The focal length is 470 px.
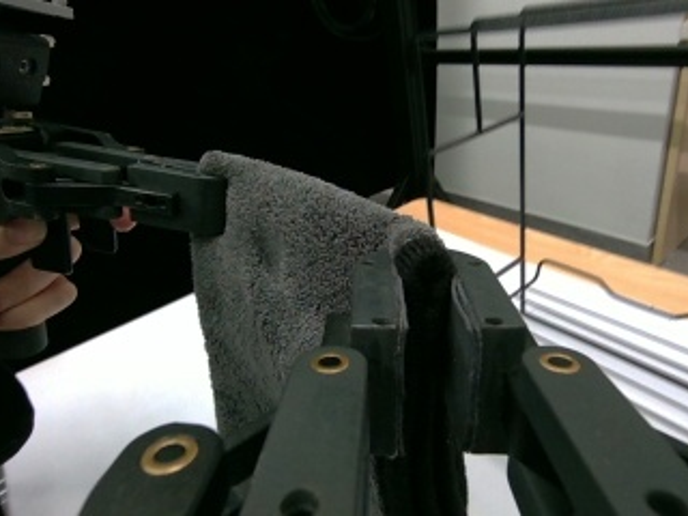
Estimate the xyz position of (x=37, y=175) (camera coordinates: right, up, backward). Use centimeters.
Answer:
(-11.0, 3.0, -17.6)

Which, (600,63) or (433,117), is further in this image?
(433,117)

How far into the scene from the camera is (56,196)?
0.180 m

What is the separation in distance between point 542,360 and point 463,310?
20 millimetres

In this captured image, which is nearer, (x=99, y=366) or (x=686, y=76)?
(x=99, y=366)

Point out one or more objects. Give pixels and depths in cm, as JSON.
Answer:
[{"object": "towel", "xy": [289, 267], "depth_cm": 16.3}]

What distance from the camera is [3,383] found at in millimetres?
280

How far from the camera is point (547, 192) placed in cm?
162.1

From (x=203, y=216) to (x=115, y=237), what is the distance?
0.071 metres

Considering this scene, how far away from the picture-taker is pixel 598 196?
58.13 inches

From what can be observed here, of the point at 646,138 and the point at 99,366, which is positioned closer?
the point at 99,366

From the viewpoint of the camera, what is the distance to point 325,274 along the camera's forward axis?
0.144 meters

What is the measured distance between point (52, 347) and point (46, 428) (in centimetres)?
114.4

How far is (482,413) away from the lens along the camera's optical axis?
7.8 cm

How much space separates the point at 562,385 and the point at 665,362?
14.62 inches

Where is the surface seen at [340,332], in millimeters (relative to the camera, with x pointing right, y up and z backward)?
(0, -14, -86)

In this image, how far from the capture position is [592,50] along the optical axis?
1.024m

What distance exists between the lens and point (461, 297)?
88 millimetres
